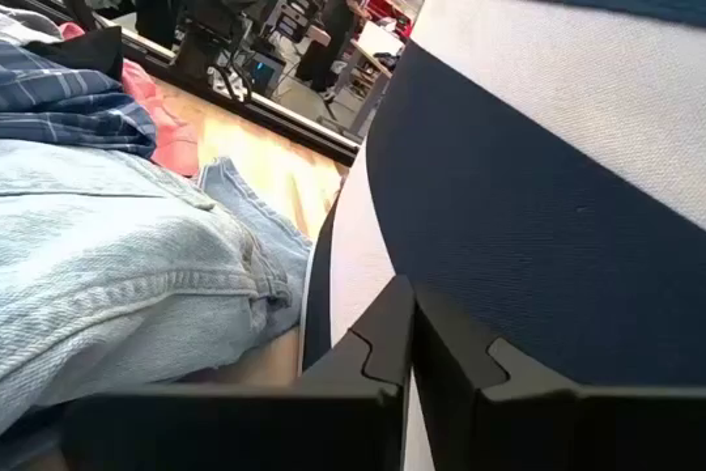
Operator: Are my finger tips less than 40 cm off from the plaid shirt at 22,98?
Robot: yes
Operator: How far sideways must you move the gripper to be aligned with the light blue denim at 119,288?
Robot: left 96 mm
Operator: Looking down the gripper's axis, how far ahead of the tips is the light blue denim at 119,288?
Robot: 37 mm
